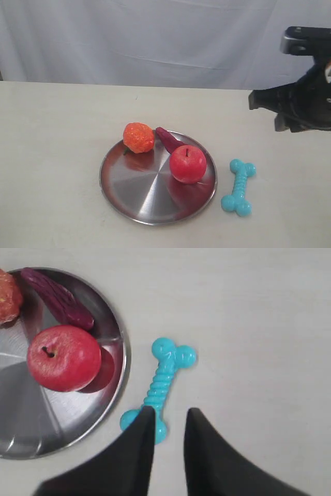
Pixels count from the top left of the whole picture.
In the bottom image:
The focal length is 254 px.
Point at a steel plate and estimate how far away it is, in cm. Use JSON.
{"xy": [99, 409], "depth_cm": 33.8}
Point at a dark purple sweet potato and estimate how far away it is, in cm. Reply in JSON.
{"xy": [58, 297], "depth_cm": 34.2}
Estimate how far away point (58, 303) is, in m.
0.34
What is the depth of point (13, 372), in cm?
35.7
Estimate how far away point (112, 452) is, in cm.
7.5
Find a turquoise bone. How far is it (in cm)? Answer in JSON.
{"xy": [159, 382], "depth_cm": 33.1}
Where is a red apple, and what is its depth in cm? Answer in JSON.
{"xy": [64, 357], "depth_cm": 28.6}
